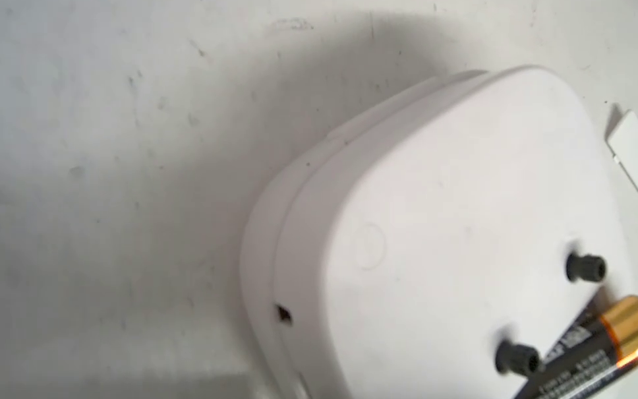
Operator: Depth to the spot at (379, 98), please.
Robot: 120 millimeters.
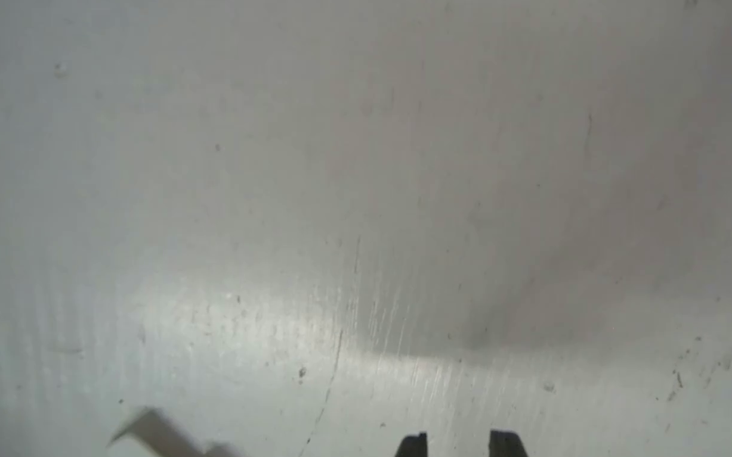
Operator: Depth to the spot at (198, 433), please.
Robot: 128 millimeters.
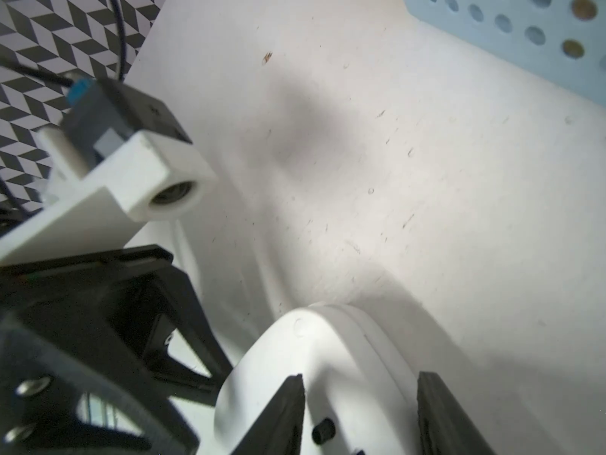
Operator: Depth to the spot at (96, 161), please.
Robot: 116 millimeters.
